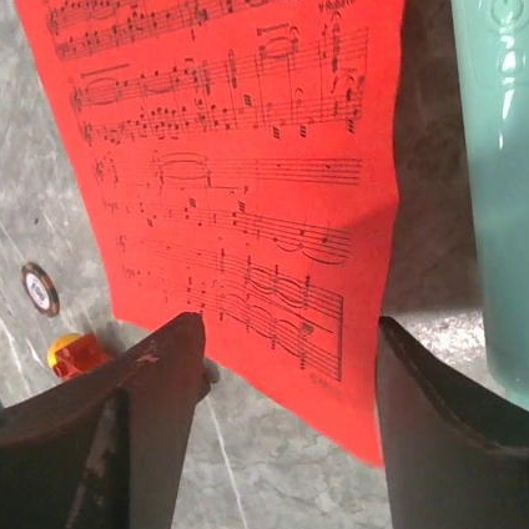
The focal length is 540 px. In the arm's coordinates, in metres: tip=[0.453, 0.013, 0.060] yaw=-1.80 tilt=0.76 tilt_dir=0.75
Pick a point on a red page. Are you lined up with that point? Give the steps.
Red page: pixel (216, 61)
Going straight down, the gripper lands at: (378, 259)
Gap right in the image ≈ -0.067 m
Gap up in the image ≈ 0.058 m
Image right, in the arm's axes = (cos(yaw), sin(yaw)) = (cos(-1.80), sin(-1.80)) = (-0.227, -0.974)
Image up, in the arm's axes = (-sin(yaw), cos(yaw)) = (0.974, -0.227)
Move = gap right × image right + gap up × image up = -0.067 × (-0.227, -0.974) + 0.058 × (0.974, -0.227) = (0.072, 0.052) m
Goal = tip + move = (0.453, 0.013) + (0.072, 0.052) = (0.525, 0.065) m
Distance to move = √(0.072² + 0.052²) = 0.089 m
Lined up (within 0.02 m)? 0.089 ≥ 0.02, so no
